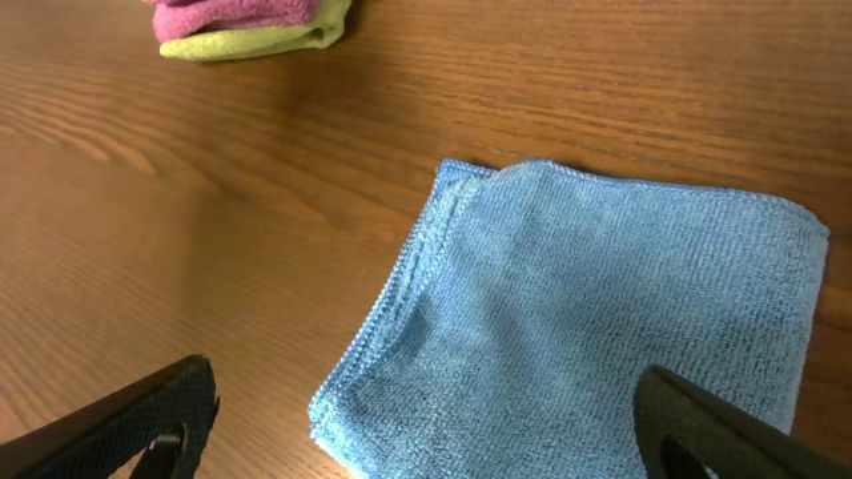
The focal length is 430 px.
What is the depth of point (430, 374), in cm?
16.7
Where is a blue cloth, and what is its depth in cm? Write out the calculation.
Location: (578, 277)
Edges: (368, 318), (811, 321)
Span in the image = √((811 - 368)² + (321 - 318)²) = 443 px
Physical span ≈ 16.0 cm
Distance = focal length · physical span / span in the image = 430 · 16.0 / 443 = 15.5 cm
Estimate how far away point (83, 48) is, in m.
0.42
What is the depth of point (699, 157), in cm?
18.8
